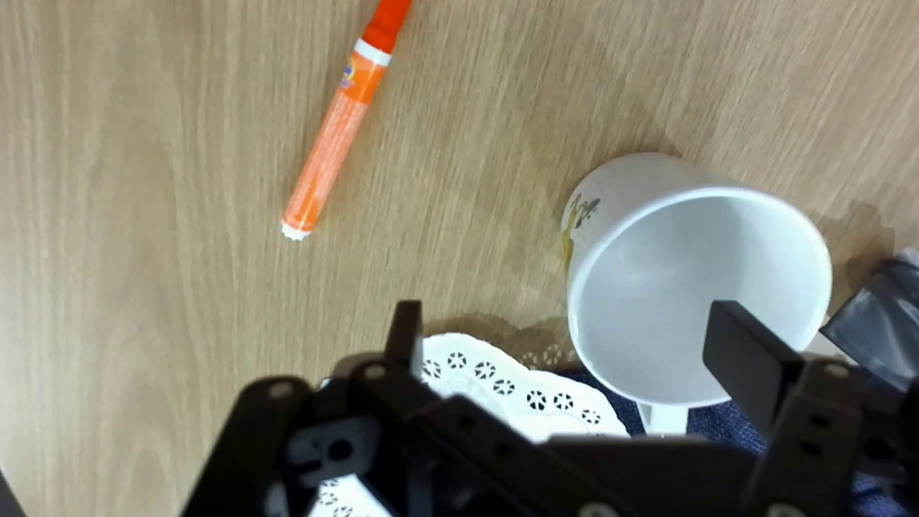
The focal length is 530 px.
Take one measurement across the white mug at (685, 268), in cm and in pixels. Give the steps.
Real size ~ 8.6 cm
Opposite edges: (574, 348), (781, 200)
Size in the image = sqrt((781 - 574)**2 + (348 - 200)**2) = 254 px
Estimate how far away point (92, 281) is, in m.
0.29
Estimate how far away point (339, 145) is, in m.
0.24
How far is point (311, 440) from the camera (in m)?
0.11
